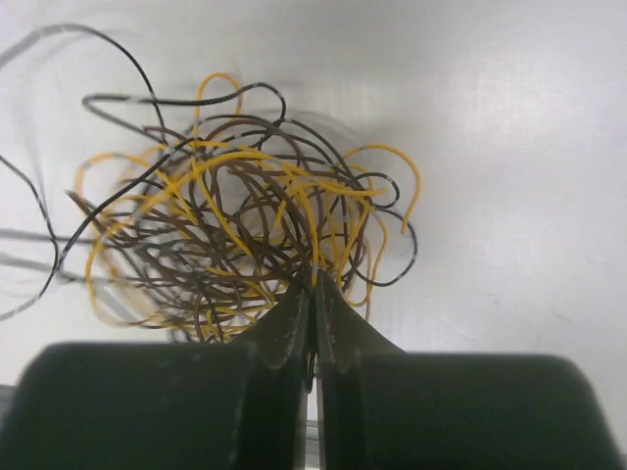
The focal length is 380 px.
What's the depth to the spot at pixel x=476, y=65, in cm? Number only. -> 16.0
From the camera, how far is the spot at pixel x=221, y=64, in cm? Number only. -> 17.8
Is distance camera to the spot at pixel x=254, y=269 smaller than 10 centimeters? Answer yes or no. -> No
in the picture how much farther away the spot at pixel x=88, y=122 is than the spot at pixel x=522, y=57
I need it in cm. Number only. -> 4.3
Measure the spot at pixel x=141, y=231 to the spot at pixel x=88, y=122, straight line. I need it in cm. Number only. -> 6.4
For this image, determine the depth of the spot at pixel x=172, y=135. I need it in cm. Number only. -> 19.4
